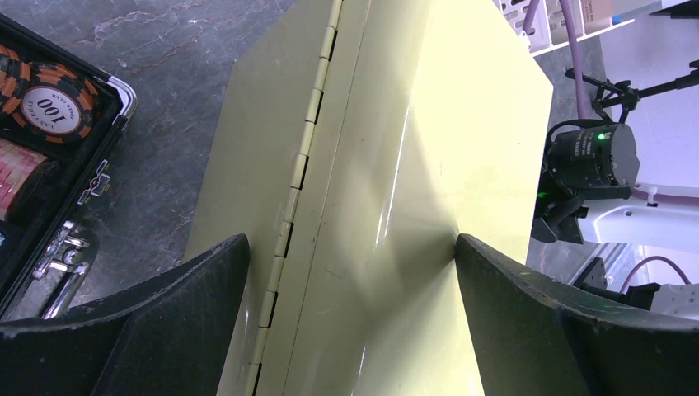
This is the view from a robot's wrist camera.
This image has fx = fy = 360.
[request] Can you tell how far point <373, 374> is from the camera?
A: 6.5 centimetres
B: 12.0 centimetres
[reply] B
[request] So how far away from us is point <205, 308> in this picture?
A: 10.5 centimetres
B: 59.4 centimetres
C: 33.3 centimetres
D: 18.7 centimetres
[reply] A
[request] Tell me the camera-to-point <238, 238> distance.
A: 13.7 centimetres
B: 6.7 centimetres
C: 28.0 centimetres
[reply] A
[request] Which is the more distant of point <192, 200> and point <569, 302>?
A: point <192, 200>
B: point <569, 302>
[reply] A
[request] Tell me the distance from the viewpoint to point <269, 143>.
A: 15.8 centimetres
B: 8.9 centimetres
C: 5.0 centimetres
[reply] A
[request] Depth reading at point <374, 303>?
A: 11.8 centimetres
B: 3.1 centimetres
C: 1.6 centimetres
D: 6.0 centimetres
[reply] A
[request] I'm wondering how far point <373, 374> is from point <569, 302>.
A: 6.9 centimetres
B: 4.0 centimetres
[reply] A
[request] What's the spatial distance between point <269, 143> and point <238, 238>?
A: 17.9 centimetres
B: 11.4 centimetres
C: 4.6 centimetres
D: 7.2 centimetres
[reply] C
